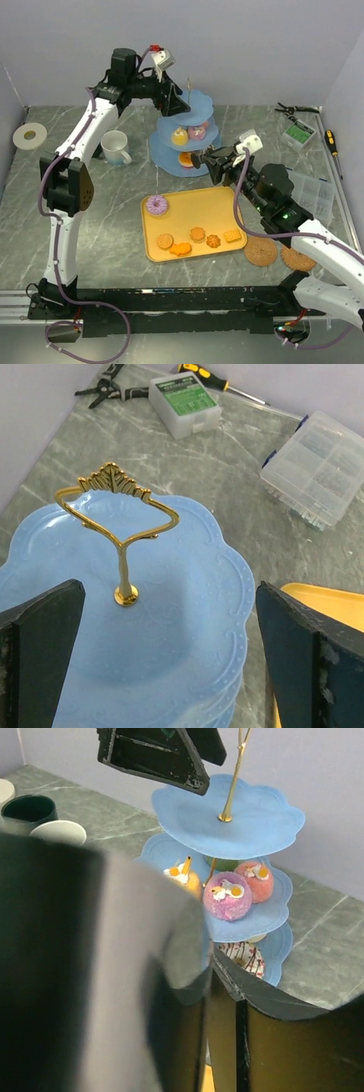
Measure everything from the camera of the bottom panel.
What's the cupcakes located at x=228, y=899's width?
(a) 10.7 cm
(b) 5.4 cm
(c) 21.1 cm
(b)
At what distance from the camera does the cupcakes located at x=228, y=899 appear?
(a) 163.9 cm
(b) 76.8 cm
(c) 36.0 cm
(c)
